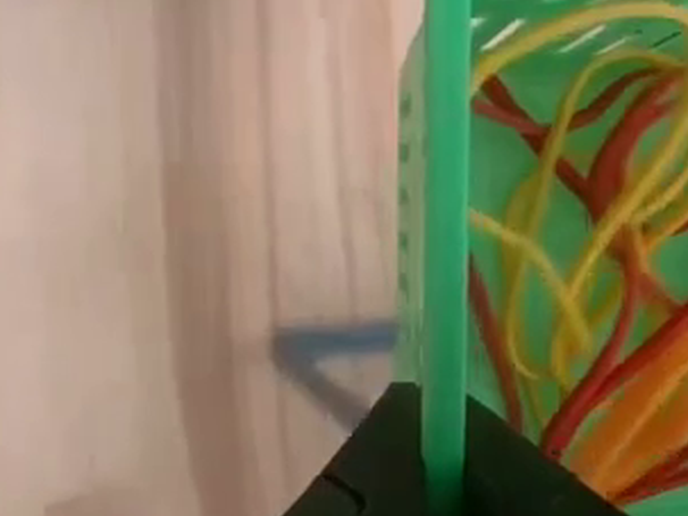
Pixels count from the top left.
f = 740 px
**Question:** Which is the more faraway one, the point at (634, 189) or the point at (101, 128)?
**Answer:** The point at (101, 128), it's more distant.

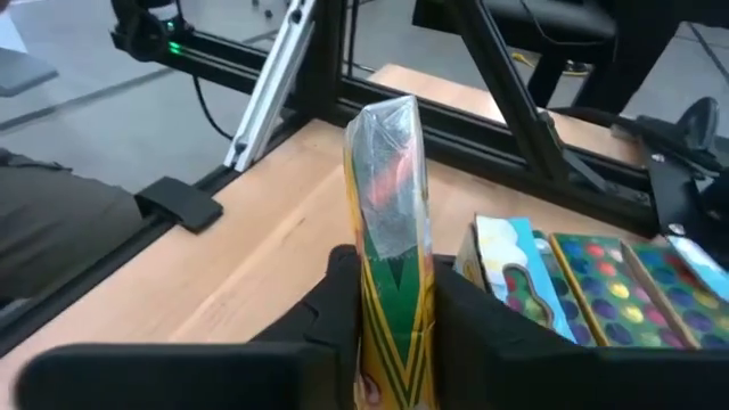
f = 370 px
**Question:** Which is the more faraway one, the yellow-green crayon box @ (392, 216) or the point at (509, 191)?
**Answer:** The point at (509, 191), it's more distant.

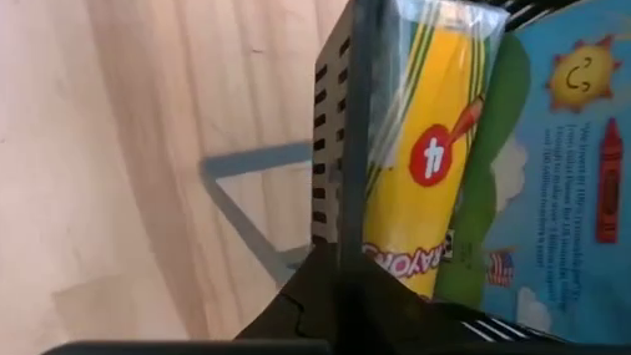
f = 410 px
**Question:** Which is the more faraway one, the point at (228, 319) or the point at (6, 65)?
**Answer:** The point at (228, 319), it's more distant.

